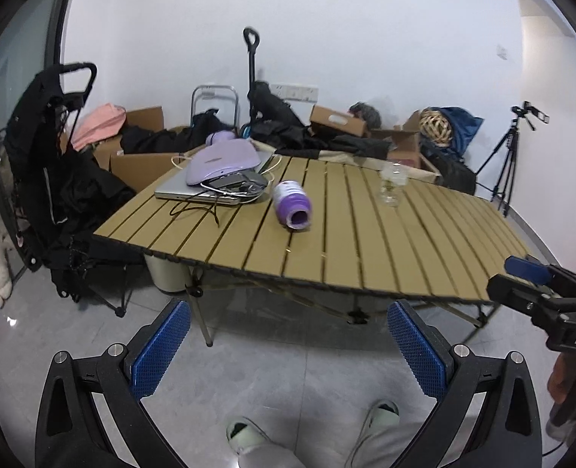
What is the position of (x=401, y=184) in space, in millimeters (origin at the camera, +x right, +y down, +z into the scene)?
(267, -116, 495)

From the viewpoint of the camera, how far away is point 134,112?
1.172 metres

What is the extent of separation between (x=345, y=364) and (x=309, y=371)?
12.4cm

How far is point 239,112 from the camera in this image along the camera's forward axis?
1.187 metres

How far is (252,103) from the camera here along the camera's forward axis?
3.169 feet

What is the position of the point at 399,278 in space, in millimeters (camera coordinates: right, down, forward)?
(180, 72, 341)

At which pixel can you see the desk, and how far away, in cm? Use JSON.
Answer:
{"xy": [404, 249], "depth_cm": 40.0}

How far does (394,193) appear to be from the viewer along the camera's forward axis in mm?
509

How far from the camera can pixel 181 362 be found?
62.7 cm

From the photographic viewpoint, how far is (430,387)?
0.209ft

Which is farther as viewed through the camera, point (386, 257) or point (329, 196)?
point (329, 196)

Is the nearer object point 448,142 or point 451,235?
point 451,235

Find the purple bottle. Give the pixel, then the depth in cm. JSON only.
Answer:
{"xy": [292, 204], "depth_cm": 39.1}

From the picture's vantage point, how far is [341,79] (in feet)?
3.322

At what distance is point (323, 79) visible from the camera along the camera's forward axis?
3.385 ft

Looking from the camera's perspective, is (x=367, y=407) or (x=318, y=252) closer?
(x=318, y=252)

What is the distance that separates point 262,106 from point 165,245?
2.807 ft

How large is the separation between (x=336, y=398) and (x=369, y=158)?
800mm

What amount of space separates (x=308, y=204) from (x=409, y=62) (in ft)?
3.829
